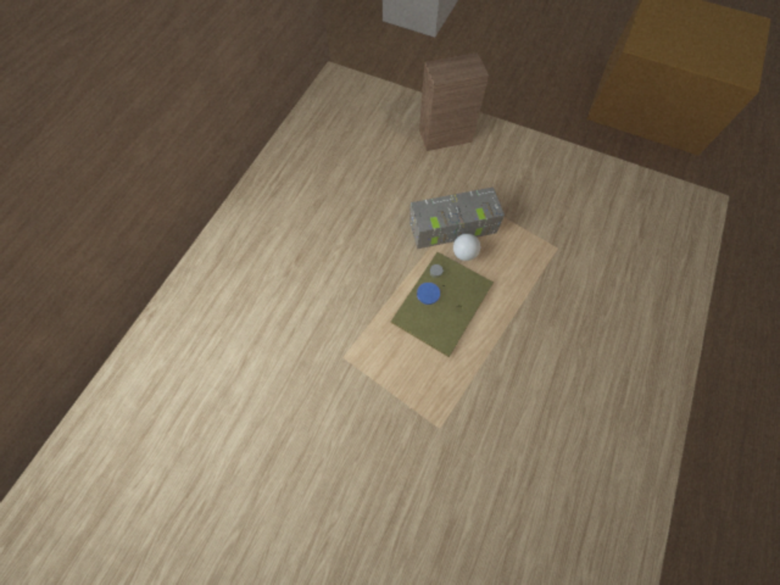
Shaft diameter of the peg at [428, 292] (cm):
5
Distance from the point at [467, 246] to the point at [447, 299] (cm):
11
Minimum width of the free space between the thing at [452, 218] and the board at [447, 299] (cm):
2
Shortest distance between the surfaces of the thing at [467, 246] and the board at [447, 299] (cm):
1
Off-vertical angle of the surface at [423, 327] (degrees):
90
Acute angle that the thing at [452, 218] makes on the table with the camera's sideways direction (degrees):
13
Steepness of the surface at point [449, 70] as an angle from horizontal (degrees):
0
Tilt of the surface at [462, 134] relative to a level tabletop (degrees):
90
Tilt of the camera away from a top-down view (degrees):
24
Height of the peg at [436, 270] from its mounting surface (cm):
1
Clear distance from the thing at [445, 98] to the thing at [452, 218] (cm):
18
